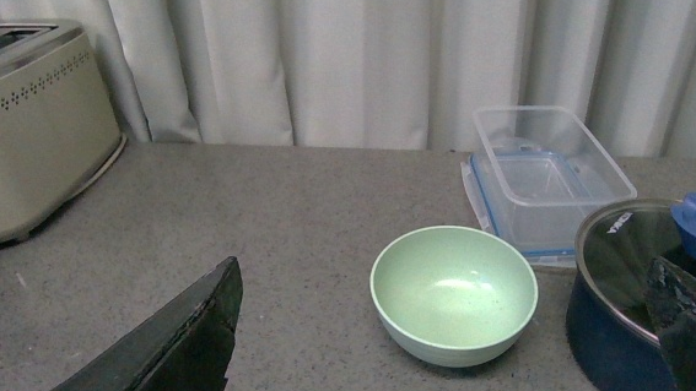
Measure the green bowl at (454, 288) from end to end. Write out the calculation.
Actual size ≈ 13.2 cm
Opposite edges: (384, 250), (518, 336)
Apparent size = √((518 - 384)² + (336 - 250)²) = 159 px
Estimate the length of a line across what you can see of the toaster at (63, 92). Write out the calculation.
Actual size ≈ 21.8 cm
Opposite edges: (63, 21), (63, 202)
Apparent size = 202 - 21 = 181 px
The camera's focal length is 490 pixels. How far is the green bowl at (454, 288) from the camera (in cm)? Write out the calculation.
Distance = focal length × actual size / apparent size = 490 × 13.2 / 159 = 40.7 cm
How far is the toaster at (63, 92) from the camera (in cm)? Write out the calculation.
Distance = focal length × actual size / apparent size = 490 × 21.8 / 181 = 59.0 cm
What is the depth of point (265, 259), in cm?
49.7
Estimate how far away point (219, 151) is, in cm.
68.6
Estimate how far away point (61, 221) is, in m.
0.556
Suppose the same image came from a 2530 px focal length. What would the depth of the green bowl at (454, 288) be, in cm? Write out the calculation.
Distance = focal length × actual size / apparent size = 2530 × 13.2 / 159 = 210.0 cm
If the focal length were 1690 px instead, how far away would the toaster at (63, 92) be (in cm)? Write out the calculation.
Distance = focal length × actual size / apparent size = 1690 × 21.8 / 181 = 203.5 cm
